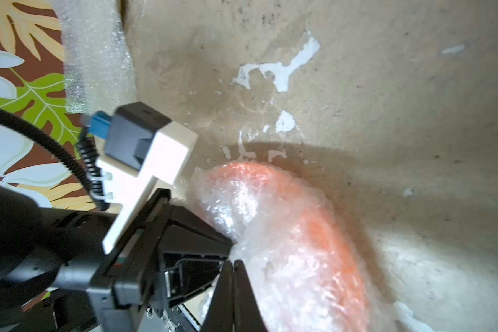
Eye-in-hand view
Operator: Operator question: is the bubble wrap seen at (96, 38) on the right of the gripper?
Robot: no
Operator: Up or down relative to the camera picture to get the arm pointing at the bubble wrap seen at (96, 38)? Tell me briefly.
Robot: Move up in the image.
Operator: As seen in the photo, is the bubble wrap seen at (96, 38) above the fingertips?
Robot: Yes.
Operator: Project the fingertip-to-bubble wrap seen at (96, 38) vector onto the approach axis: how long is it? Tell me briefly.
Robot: 28.8 cm in the pointing direction.
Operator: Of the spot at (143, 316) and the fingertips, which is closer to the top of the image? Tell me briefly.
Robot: The fingertips are closer to the top edge than the spot at (143, 316).
